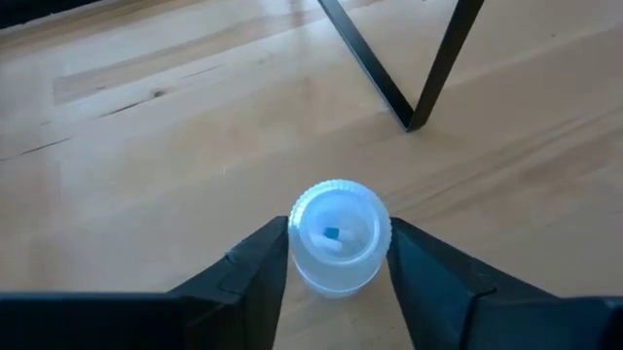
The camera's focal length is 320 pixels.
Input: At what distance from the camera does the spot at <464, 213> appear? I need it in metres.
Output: 0.155
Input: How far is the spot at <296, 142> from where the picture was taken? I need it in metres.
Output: 0.174
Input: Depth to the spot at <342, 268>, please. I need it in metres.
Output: 0.093
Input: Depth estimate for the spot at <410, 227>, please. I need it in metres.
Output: 0.096
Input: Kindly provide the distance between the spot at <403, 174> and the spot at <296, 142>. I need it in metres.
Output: 0.060
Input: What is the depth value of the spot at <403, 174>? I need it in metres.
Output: 0.164
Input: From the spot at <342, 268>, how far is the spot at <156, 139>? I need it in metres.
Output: 0.138
